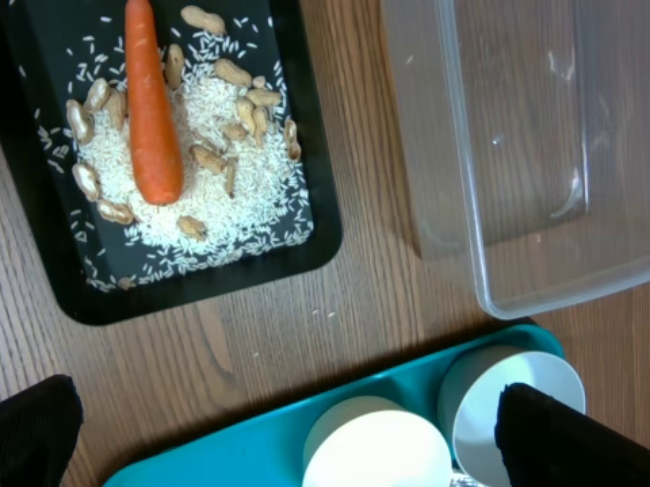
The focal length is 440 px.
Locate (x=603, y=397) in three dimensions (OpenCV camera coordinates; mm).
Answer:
(269, 149, 446)

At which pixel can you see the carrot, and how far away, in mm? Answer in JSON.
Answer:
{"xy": [150, 107], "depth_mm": 260}

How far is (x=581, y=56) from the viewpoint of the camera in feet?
1.19

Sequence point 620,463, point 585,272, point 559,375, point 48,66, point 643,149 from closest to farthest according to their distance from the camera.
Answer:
point 620,463
point 48,66
point 585,272
point 643,149
point 559,375

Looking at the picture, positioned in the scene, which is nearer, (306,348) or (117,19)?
(117,19)

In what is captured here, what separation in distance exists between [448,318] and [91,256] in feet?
0.93

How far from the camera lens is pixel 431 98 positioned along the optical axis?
27.4cm

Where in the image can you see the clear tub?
(559,148)

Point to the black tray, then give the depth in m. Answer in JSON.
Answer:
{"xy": [192, 282], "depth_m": 0.305}

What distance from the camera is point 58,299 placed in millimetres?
251

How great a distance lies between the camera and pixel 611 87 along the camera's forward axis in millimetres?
356

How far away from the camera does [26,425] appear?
0.238 ft

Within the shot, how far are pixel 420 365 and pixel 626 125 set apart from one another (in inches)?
9.63

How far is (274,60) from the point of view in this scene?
11.68 inches

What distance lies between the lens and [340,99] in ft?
1.05

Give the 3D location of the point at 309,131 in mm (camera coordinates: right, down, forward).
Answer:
(-11, -77, 303)

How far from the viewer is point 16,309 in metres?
0.28

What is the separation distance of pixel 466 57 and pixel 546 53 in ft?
0.23

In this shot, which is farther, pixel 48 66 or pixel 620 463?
pixel 48 66

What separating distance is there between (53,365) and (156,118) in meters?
0.19
